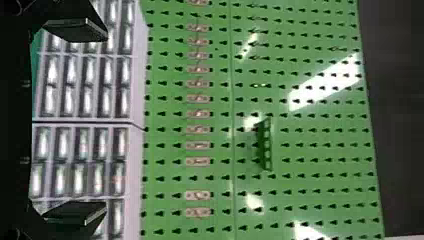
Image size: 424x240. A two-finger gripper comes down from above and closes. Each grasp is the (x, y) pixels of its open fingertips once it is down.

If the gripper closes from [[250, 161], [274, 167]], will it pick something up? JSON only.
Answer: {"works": false, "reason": "off_balance"}

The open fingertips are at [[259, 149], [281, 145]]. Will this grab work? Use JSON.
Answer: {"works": true}

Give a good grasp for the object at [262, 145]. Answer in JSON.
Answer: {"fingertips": [[258, 132], [281, 140]]}

